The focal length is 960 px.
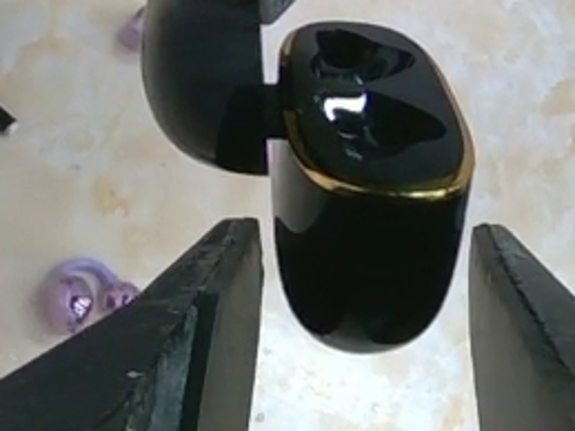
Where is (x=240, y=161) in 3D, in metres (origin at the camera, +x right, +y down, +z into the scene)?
(-0.006, -0.007, 0.124)

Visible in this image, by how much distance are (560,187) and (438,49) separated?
8.0 cm

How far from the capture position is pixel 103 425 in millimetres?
77

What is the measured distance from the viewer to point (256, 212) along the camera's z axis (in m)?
0.352

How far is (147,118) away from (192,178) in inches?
1.07

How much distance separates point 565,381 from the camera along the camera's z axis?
0.088m

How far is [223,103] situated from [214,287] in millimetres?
24

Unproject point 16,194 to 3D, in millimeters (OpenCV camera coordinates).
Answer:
(-88, -8, 322)

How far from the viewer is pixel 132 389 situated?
0.282 ft

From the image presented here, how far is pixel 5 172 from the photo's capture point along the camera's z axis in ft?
1.057

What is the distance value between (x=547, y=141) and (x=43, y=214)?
0.218 meters

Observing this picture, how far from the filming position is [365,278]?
0.387ft

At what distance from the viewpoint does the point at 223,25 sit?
127mm

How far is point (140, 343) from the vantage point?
9.8 cm

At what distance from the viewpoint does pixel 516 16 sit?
436mm

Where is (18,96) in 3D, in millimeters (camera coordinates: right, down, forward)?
(-91, -41, 333)

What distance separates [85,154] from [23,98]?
29mm

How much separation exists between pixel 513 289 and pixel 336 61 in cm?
4.1
